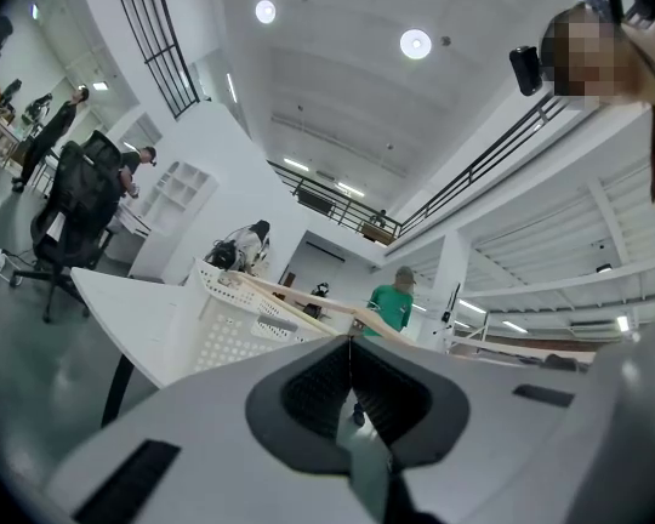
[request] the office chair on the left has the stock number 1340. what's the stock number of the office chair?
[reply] the office chair's stock number is 1340.
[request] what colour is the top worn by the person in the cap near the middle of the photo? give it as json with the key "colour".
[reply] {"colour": "green"}
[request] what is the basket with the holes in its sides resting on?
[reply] the basket is on the white table.
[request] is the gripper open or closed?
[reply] it looks mostly closed, with the tips together
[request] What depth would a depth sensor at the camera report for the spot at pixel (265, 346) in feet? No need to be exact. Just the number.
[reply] 1
